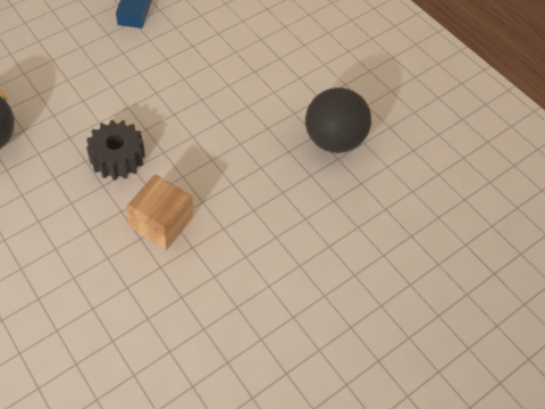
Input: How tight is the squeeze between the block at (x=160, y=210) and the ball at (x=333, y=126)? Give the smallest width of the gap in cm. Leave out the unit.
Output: 9.1
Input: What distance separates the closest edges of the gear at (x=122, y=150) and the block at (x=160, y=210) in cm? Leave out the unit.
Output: 2.3
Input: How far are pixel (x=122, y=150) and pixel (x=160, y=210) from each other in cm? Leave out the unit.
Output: 5.9
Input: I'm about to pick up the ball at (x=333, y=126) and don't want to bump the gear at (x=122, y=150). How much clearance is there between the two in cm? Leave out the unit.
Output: 10.6
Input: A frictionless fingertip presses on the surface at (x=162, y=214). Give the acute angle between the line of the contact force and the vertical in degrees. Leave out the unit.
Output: 0
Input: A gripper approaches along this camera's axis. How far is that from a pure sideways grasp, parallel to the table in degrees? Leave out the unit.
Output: 59
